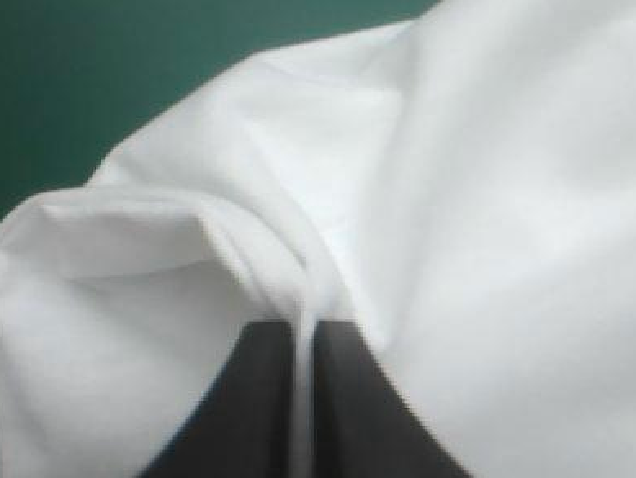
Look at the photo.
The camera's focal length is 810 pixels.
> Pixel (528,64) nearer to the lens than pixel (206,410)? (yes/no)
No.
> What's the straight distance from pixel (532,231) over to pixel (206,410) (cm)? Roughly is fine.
8
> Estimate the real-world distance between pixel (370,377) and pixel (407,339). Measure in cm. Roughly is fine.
5
